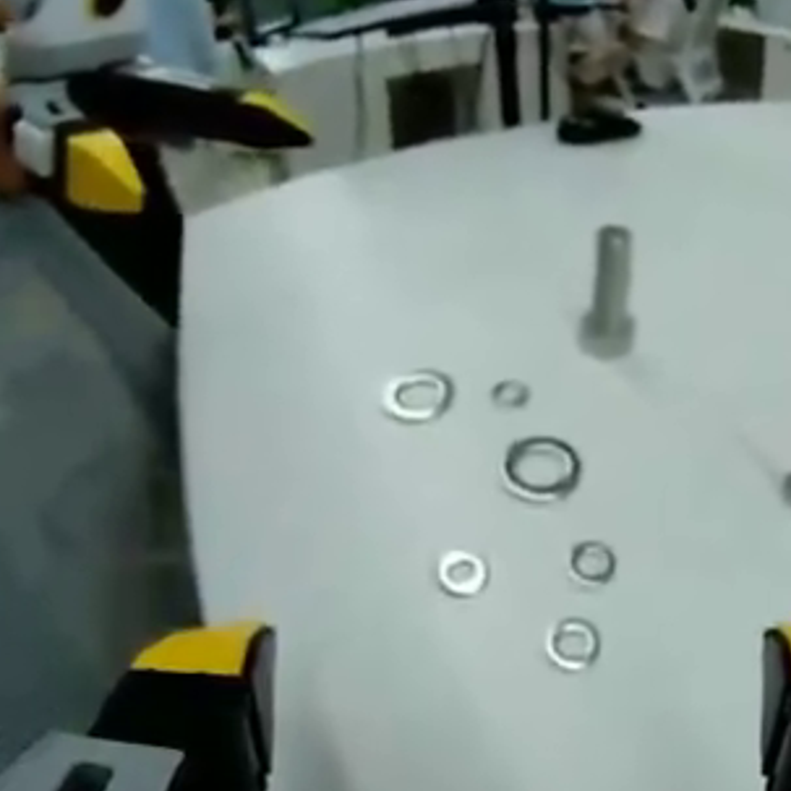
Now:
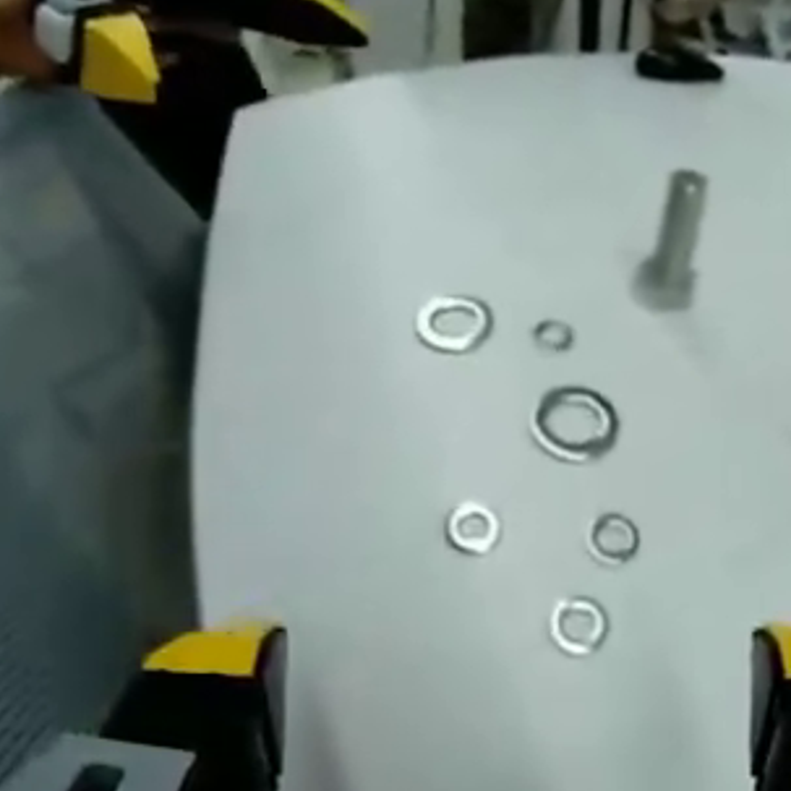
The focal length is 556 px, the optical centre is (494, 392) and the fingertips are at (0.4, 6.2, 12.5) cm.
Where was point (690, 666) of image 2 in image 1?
[684, 669]
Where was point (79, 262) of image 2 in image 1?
[58, 369]
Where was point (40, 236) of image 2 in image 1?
[20, 344]
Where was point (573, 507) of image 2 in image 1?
[550, 542]
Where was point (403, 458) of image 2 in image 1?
[387, 520]
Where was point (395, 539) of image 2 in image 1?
[389, 590]
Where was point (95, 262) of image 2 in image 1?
[73, 368]
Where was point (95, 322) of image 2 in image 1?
[82, 424]
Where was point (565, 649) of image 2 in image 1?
[562, 666]
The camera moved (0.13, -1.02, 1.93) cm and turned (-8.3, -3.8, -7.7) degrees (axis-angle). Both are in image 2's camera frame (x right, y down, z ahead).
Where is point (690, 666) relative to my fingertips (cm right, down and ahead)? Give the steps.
In image 1: (684, 669)
Lens distortion: noticeable, but triangulation still works here
With the camera's turn undone = (684, 669) rotated by (8.3, 3.8, 7.7) degrees = (680, 603)
Parallax in y = 603 − 666 = -63 px
Pixels from centre = 603 − 392 = 211 px
Depth = (focal length × move down − pixels from centre × move ahead) / parallax = (556 × (-1.02) − 211 × 1.93) / (-63) = (-567.12 − 407.23) / (-63) = -974.35 / (-63) = 15.5 cm
Right of the camera ≈ 6.3 cm
Down from the camera ≈ 8.8 cm
Offset = (right, down, depth) − fingertips = (6.3, 8.8, 15.5) − (0.4, 6.2, 12.5) = (5.9, 2.6, 3.0) cm
Would closing now pinch that exact spot? no
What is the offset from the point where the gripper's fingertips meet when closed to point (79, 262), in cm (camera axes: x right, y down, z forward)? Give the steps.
In image 1: (58, 369)
Lens distortion: too large to triangulate
Estimated depth ≈ 21.2 cm
Right of the camera ≈ -20.5 cm
Down from the camera ≈ -6.4 cm
Offset = (right, down, depth) − fingertips = (-20.5, -6.4, 21.2) − (0.4, 6.2, 12.5) = (-20.9, -12.6, 8.7) cm
Would closing now pinch that exact spot? no
